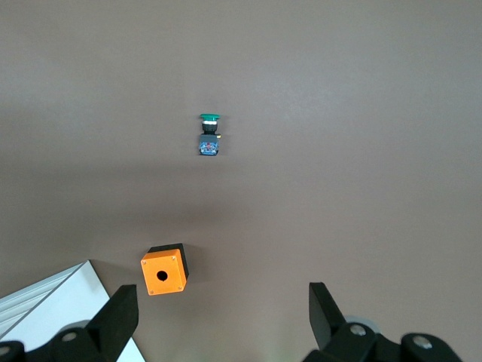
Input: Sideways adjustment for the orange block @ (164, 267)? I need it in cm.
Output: Left by 13.9 centimeters.
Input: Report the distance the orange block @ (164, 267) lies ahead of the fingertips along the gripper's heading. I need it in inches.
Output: 15.5 inches.
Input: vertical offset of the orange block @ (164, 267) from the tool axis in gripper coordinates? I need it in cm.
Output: Down by 15.4 centimeters.
